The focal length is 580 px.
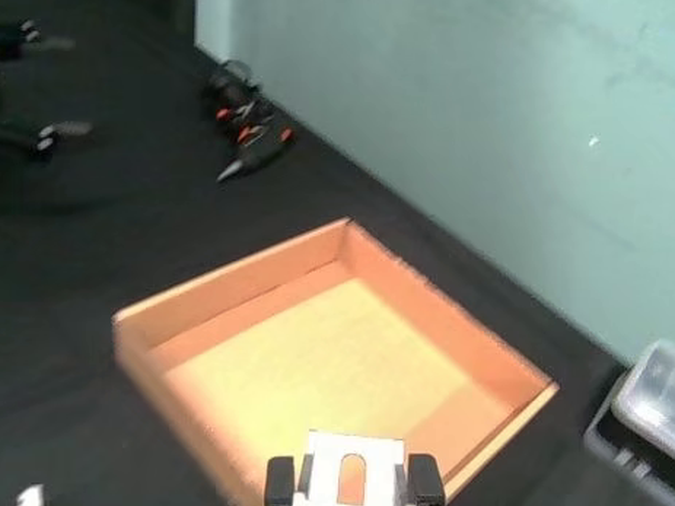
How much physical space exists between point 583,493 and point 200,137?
0.457 metres

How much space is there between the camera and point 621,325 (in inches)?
29.88

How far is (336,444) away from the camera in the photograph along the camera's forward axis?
161 millimetres

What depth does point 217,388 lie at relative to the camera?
0.356 m

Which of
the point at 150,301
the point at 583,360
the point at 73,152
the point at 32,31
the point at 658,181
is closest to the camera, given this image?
the point at 150,301

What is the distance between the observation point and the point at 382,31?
2.915 feet

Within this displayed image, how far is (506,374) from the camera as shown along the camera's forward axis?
39.9 centimetres

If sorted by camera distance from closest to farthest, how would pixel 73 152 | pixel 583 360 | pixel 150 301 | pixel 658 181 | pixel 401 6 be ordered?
pixel 150 301
pixel 583 360
pixel 73 152
pixel 658 181
pixel 401 6

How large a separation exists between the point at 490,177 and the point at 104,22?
0.560m

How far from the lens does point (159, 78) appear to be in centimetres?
66.3

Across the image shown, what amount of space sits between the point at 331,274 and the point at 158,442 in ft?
0.657

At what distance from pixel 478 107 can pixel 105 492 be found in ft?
2.267

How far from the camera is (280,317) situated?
0.417 metres

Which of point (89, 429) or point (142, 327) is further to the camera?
point (142, 327)

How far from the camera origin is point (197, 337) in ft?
1.256

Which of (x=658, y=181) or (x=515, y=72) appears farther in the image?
(x=515, y=72)

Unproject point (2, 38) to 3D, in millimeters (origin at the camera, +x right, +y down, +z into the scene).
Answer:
(-224, -143, 378)

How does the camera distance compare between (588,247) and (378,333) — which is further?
(588,247)

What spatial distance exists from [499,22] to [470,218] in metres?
0.270

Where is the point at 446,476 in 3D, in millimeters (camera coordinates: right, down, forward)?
(66, 136, 345)

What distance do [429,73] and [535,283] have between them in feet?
1.110

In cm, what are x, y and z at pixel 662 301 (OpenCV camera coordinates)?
(39.4, 5.9, 71.1)

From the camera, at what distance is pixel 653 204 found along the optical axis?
0.685 meters
